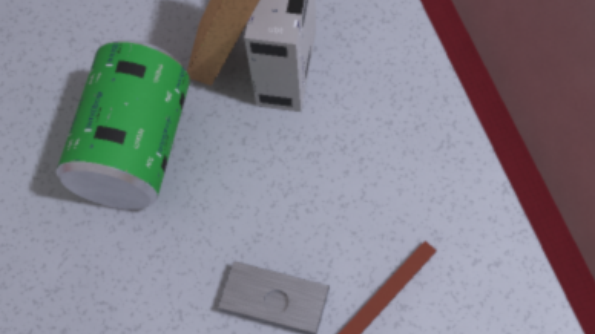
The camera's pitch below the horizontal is 64°.
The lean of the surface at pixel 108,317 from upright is 90°.
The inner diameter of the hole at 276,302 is 1.9 centimeters.
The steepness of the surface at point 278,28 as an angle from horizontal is 0°.
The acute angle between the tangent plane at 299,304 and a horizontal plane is 0°.
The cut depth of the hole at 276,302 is 0.5 centimeters.
